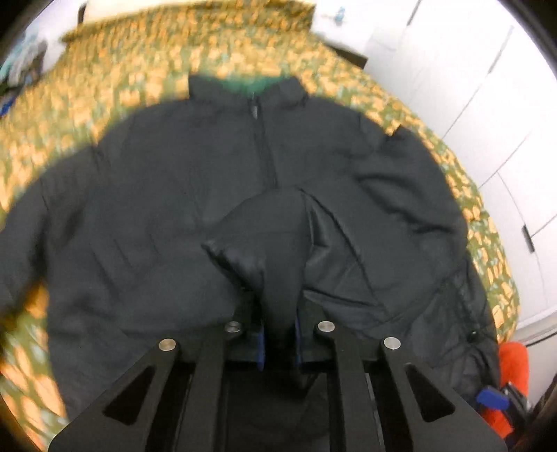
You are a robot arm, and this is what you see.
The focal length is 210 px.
Is it the black padded jacket @ [167, 216] or the point at [452, 153] that's farther from the camera? Return JSON. -> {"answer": "point at [452, 153]"}
Which is farther out, the point at [188, 303] or the point at [415, 193]? Return JSON. -> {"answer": "point at [415, 193]"}
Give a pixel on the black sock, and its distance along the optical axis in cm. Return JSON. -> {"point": null, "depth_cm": null}
